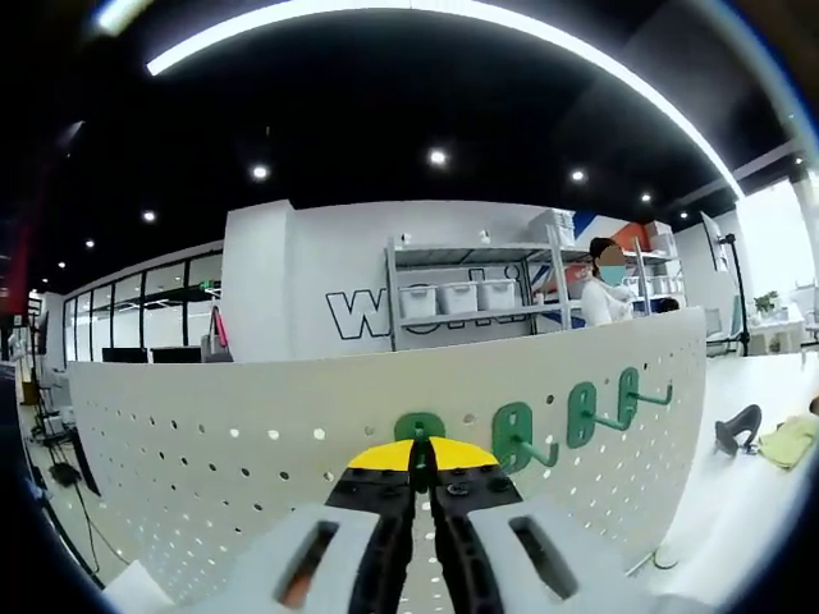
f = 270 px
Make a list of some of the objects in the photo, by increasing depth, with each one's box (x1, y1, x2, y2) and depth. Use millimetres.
white storage bin: [399, 285, 438, 319]; 2052 mm
white storage bin: [438, 281, 479, 315]; 2071 mm
white storage bin: [477, 279, 516, 311]; 2090 mm

